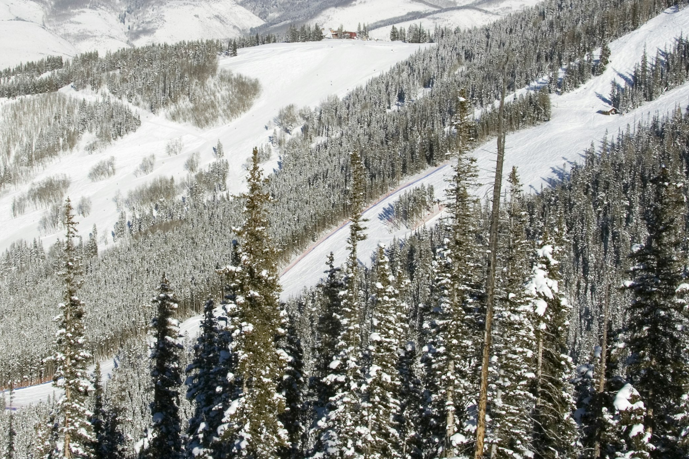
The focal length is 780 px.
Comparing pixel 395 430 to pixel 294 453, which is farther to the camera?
pixel 294 453

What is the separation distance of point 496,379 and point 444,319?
5336 mm

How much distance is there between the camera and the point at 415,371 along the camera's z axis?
141ft

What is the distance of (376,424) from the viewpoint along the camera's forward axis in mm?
32748

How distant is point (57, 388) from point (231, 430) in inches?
343

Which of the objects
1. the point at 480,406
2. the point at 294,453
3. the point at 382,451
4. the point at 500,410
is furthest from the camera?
the point at 294,453

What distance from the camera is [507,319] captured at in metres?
29.2

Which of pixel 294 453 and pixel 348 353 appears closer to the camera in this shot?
pixel 348 353

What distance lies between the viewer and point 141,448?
197 ft

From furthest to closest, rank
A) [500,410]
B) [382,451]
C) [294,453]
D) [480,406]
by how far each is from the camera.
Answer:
[294,453] → [382,451] → [500,410] → [480,406]

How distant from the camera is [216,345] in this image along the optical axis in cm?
3851

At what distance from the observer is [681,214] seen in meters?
25.9

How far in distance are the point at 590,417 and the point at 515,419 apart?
9.48 ft

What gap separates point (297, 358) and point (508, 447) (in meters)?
17.6

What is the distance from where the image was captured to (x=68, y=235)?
33.0 meters

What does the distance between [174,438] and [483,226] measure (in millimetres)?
19869

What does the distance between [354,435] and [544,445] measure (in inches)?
297

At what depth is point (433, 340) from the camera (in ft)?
118

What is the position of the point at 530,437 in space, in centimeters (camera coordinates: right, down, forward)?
(697, 781, 3071)

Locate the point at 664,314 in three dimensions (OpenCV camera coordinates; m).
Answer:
(10.07, 2.61, 25.59)

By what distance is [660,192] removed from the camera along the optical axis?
26.1m

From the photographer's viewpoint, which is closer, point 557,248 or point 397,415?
point 557,248

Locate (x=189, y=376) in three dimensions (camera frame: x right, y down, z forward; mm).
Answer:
(-8288, 7797, 41752)
